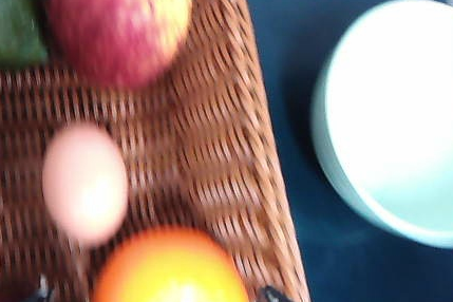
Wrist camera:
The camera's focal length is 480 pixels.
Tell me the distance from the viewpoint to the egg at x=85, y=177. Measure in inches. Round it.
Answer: 9 inches.
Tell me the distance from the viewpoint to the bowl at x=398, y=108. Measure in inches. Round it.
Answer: 13 inches.
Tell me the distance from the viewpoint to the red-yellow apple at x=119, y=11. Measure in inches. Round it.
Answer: 8 inches.
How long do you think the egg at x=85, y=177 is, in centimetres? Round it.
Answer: 6 centimetres.
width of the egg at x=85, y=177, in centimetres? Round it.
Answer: 4 centimetres.
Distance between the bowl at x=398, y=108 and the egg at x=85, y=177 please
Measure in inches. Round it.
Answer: 9 inches.
